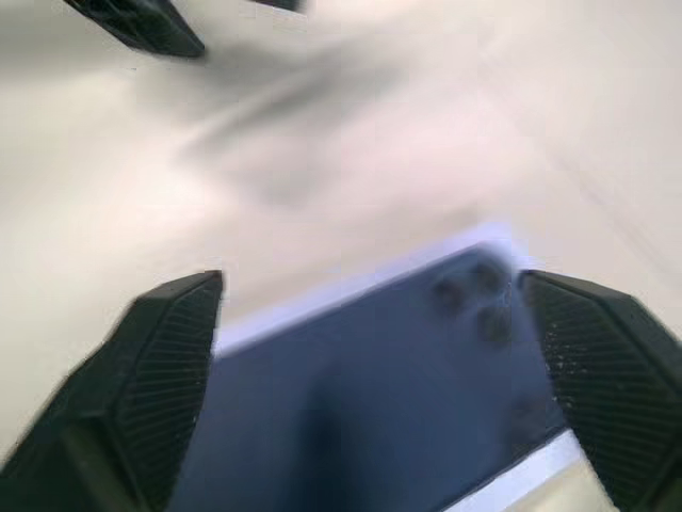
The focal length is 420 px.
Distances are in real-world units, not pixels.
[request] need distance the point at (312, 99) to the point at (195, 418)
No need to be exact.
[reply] 21 cm
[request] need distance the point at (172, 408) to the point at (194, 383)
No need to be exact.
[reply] 1 cm
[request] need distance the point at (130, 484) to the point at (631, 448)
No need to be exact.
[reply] 8 cm
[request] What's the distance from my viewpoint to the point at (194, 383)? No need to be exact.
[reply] 8 cm
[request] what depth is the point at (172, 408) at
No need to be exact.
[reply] 7 cm
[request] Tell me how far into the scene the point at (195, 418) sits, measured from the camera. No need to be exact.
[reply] 8 cm
